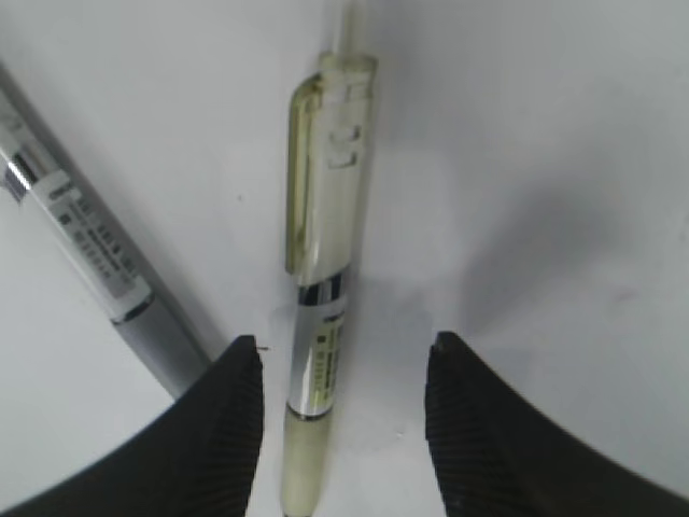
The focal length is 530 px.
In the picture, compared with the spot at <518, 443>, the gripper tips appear higher.
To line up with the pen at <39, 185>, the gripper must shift left.
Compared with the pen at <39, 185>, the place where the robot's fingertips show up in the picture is lower.
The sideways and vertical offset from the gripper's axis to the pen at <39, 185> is 6.2 centimeters to the left and 3.7 centimeters up.
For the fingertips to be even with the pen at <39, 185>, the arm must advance 0.7 centimeters.
